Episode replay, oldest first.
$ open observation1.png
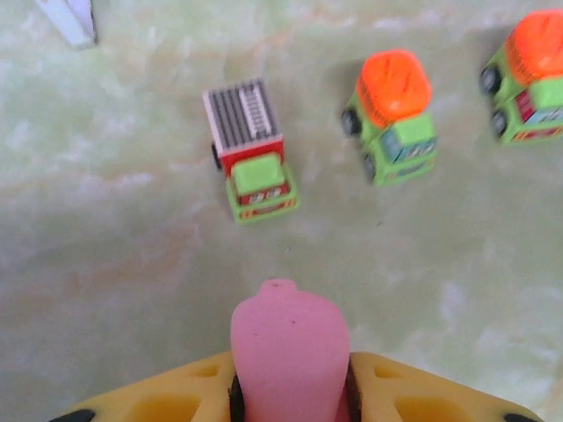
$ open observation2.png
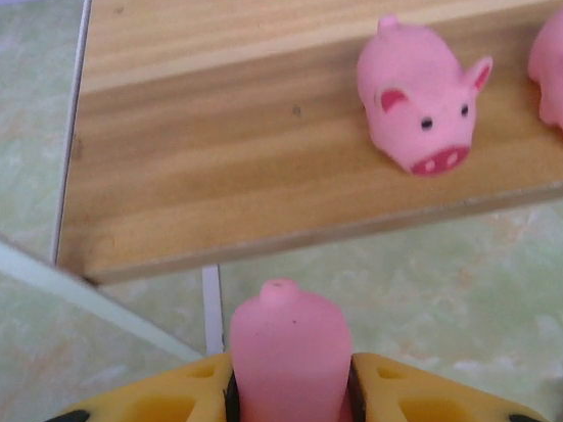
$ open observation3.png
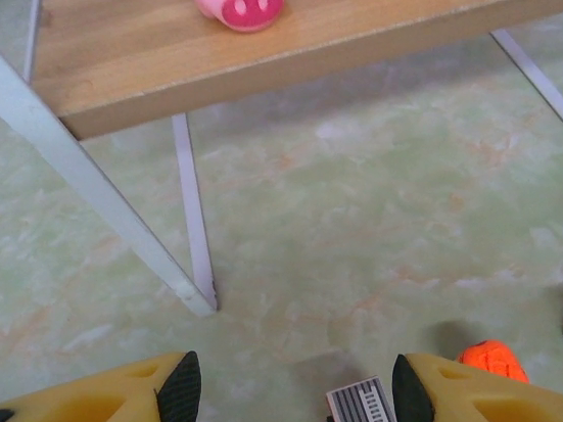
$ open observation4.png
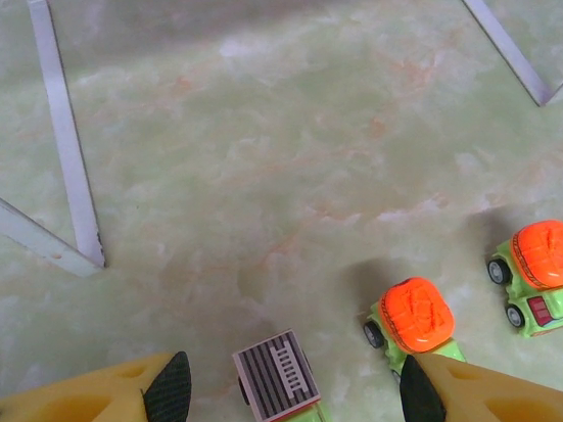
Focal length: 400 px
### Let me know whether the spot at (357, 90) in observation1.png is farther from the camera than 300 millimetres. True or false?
False.

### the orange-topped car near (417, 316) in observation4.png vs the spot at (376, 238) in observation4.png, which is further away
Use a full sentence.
Of the orange-topped car near (417, 316) in observation4.png and the spot at (376, 238) in observation4.png, the one sitting further away is the spot at (376, 238) in observation4.png.

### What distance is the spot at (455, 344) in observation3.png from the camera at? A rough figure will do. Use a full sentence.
The spot at (455, 344) in observation3.png sits 219 millimetres from the camera.

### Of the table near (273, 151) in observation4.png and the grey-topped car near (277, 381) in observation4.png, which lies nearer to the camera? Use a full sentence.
Measured from the camera, the closer of the table near (273, 151) in observation4.png and the grey-topped car near (277, 381) in observation4.png is the grey-topped car.

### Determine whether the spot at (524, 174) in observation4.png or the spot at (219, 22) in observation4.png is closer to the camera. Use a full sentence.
Comparing the spot at (524, 174) in observation4.png and the spot at (219, 22) in observation4.png, the smaller distance from the camera belongs to the spot at (524, 174) in observation4.png.

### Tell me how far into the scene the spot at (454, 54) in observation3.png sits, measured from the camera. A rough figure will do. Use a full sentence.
In camera coordinates, the spot at (454, 54) in observation3.png has a depth of 338 millimetres.

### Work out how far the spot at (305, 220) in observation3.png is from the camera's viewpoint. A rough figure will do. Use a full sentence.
The range from the camera to the spot at (305, 220) in observation3.png is 272 millimetres.

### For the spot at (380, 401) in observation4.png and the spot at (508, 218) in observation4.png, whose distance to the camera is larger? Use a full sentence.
Ranking the spot at (380, 401) in observation4.png and the spot at (508, 218) in observation4.png by depth, the farther comes out as the spot at (508, 218) in observation4.png.

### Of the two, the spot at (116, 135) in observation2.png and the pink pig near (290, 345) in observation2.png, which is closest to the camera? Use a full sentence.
Of the spot at (116, 135) in observation2.png and the pink pig near (290, 345) in observation2.png, nearest the camera position is the pink pig near (290, 345) in observation2.png.

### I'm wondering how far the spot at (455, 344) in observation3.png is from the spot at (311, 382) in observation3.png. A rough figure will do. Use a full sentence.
The actual distance between the spot at (311, 382) in observation3.png and the spot at (455, 344) in observation3.png is close to 83 millimetres.

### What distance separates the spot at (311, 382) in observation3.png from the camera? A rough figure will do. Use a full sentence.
Seen from the camera, the spot at (311, 382) in observation3.png lies at a depth of 218 millimetres.

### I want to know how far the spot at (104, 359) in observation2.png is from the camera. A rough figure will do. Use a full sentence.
The spot at (104, 359) in observation2.png sits 273 millimetres from the camera.

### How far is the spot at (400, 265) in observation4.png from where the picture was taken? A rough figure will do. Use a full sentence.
Seen from the camera, the spot at (400, 265) in observation4.png lies at a depth of 207 millimetres.

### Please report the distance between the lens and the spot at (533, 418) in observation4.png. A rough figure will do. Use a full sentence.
From the lens, the spot at (533, 418) in observation4.png is about 65 millimetres away.

